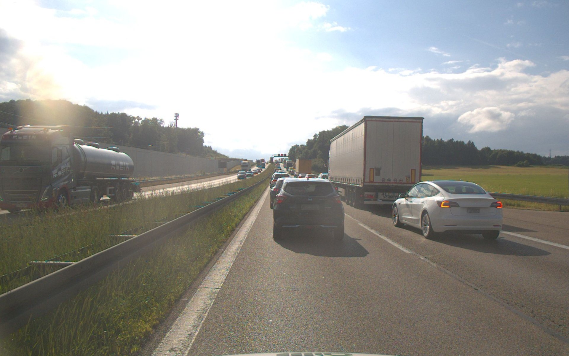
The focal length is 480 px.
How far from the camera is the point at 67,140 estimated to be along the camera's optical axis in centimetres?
2295

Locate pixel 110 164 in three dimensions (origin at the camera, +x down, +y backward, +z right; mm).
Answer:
(-594, -29002, -10843)

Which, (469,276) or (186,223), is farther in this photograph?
(186,223)

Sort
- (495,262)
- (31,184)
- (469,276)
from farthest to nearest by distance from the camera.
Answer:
(31,184), (495,262), (469,276)

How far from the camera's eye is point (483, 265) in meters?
8.40

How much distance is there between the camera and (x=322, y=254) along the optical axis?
31.3 ft

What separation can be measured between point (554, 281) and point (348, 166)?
18816 millimetres

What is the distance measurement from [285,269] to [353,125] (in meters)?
13.8

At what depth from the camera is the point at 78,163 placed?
78.7 ft

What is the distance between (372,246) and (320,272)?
3.05m

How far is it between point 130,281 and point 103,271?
43 cm

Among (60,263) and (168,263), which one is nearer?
(60,263)

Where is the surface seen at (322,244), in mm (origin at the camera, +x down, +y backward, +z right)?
(1484, -10758, 751)

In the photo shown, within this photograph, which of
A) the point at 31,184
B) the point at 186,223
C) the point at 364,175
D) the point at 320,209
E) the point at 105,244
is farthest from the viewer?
the point at 31,184

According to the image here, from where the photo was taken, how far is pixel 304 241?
11304 mm

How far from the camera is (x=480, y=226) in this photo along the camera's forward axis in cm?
1142

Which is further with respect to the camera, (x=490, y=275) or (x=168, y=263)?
(x=490, y=275)

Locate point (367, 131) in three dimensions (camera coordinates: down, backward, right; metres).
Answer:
(-1.80, -20.83, 3.43)

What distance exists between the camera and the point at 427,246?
10.7 m

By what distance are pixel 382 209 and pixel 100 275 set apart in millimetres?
17908

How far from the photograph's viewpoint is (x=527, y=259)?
9.13 metres

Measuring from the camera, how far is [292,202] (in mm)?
11152

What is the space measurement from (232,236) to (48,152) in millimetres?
16556
